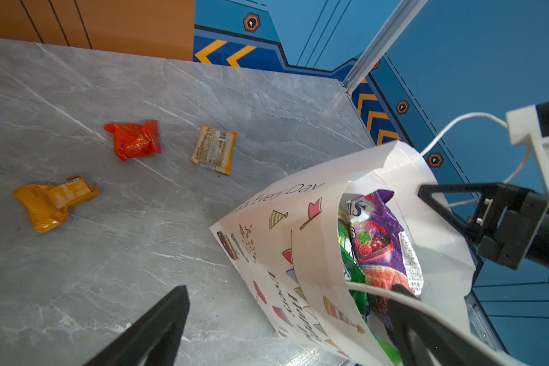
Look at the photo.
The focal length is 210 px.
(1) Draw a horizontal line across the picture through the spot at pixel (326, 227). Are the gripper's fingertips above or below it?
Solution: below
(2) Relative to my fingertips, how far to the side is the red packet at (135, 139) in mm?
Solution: 265 to the left
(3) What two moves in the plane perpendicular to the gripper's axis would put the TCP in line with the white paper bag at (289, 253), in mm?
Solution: 1 to the right, 39 down
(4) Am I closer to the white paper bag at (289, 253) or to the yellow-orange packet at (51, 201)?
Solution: white paper bag
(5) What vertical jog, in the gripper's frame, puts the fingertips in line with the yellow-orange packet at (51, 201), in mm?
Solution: 73 down
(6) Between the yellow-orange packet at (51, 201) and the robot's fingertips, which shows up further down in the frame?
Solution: the robot's fingertips
